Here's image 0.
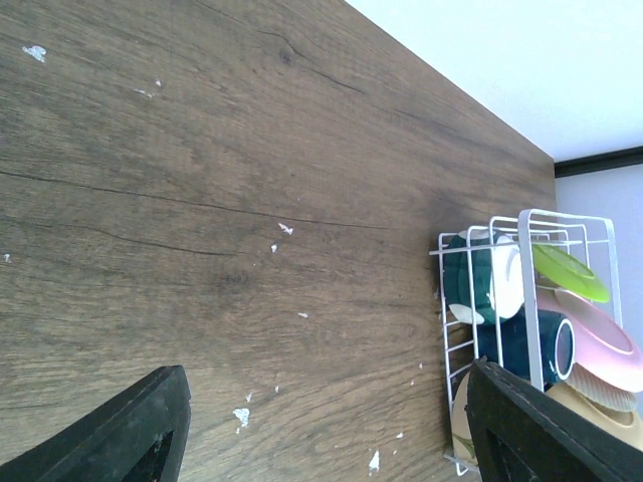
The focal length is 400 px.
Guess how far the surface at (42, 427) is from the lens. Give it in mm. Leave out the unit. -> 194
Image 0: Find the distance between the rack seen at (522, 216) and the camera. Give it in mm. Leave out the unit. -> 372
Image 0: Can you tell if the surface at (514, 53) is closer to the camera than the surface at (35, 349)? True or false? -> False.
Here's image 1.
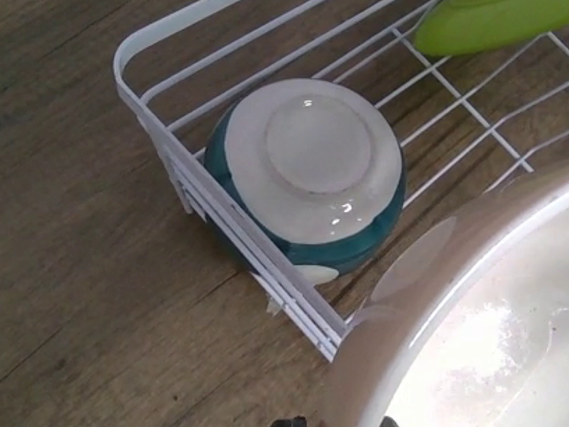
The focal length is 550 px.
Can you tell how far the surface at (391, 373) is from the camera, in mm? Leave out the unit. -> 68
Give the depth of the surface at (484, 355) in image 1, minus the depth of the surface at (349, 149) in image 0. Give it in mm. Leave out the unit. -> -248
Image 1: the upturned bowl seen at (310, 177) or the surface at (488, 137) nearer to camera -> upturned bowl seen at (310, 177)
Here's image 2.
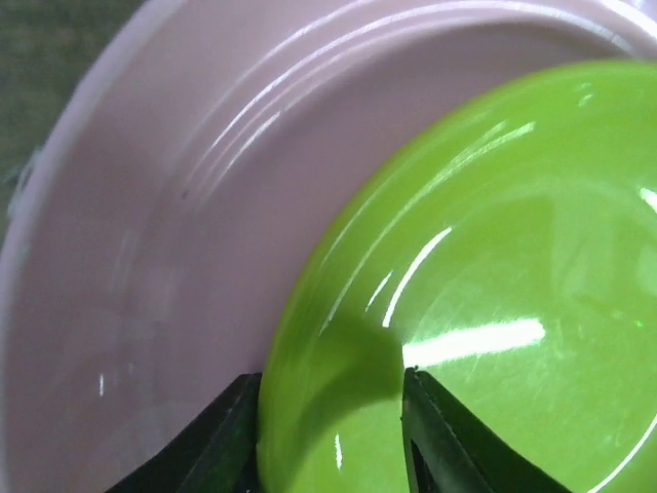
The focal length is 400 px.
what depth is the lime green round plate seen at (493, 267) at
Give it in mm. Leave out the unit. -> 104
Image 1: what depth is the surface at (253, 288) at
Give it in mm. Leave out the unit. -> 322
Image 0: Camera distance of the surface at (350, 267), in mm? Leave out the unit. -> 362
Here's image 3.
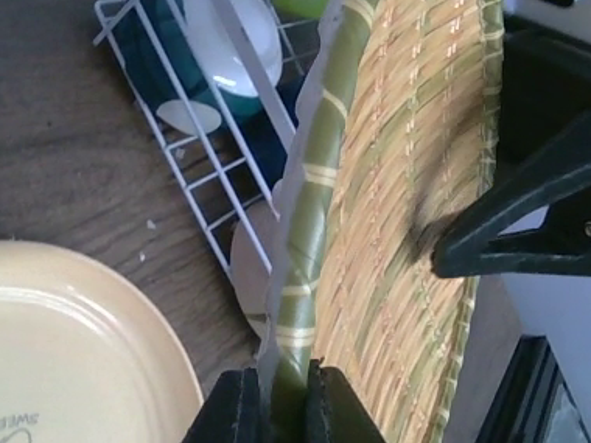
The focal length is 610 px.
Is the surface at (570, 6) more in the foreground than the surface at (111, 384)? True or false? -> True.
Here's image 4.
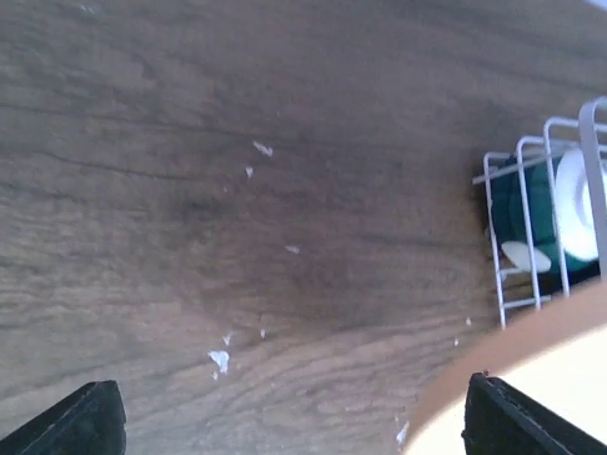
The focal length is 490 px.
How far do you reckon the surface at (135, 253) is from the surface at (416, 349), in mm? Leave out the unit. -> 228
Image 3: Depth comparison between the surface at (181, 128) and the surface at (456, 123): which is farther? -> surface at (181, 128)
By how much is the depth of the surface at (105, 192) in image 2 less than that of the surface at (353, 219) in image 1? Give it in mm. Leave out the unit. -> 164
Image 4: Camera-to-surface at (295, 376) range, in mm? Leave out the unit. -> 324
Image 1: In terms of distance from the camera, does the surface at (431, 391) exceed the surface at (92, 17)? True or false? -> False.
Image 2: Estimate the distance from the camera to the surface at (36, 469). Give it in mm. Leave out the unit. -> 114
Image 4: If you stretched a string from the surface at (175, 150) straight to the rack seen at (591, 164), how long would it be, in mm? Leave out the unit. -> 281
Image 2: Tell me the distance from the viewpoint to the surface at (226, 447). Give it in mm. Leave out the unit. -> 64
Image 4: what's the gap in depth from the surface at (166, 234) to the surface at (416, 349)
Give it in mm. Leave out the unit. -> 95
